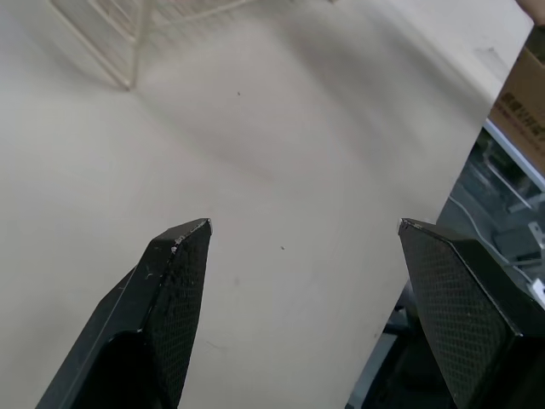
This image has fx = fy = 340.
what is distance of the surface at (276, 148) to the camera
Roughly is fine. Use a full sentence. The image puts the surface at (276, 148) at a depth of 20 cm.
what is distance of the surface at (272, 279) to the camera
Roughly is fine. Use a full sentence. The image puts the surface at (272, 279) at a depth of 16 cm.
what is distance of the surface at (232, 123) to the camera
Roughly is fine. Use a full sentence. The image puts the surface at (232, 123) at a depth of 19 cm.
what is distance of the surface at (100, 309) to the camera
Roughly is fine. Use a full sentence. The image puts the surface at (100, 309) at a depth of 6 cm.
